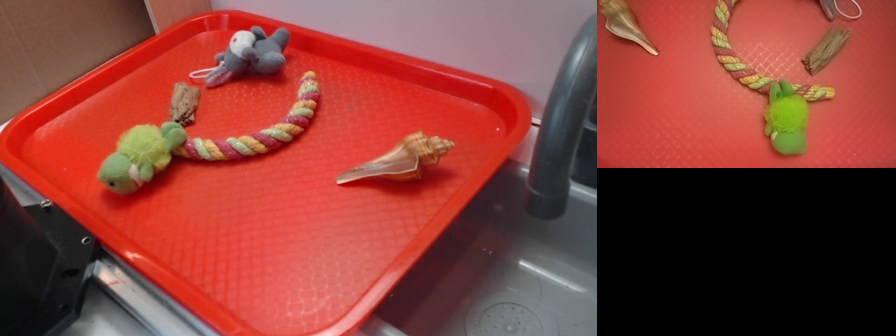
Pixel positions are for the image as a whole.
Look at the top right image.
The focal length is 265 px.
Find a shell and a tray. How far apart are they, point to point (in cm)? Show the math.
Shell: pixel (622, 22), depth ≈ 26.5 cm
Tray: pixel (676, 158), depth ≈ 27.9 cm
Gap across the image ≈ 15.0 cm
Depth gap = 27.9 - 26.5 = 1.4 cm
Straight-line distance = √(gap across the image² + depth gap²) = √(15.0² + 1.4²) = 15.1 cm
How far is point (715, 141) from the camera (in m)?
0.281
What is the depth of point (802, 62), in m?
0.288
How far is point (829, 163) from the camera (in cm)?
28.2
